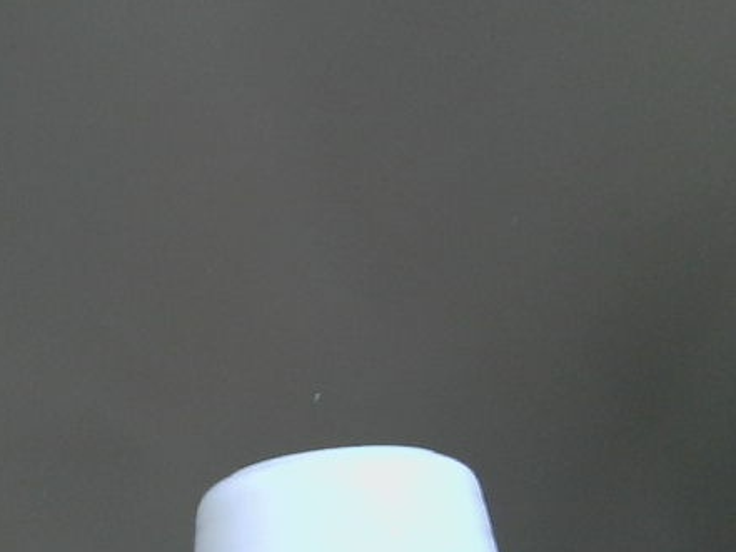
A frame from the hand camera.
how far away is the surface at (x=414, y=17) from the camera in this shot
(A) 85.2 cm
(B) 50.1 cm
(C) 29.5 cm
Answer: (C) 29.5 cm
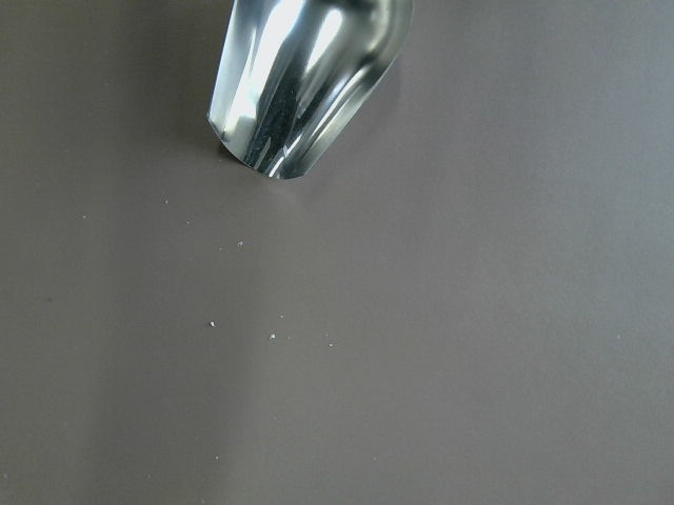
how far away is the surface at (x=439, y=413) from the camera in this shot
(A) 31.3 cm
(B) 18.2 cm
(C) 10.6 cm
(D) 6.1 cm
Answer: (A) 31.3 cm
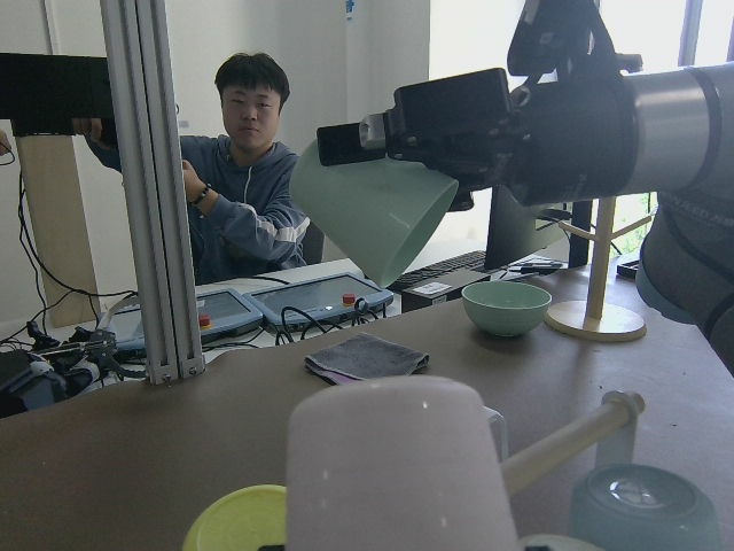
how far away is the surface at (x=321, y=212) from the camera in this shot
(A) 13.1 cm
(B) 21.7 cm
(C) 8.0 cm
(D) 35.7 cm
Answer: (D) 35.7 cm
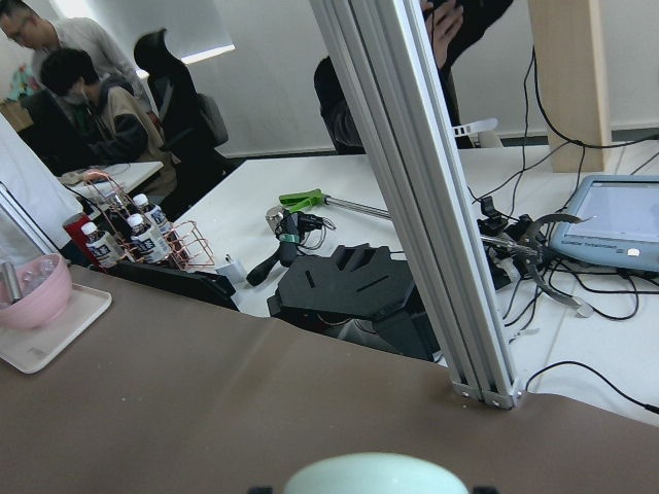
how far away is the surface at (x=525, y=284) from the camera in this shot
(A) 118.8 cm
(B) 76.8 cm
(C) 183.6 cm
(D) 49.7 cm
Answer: (B) 76.8 cm
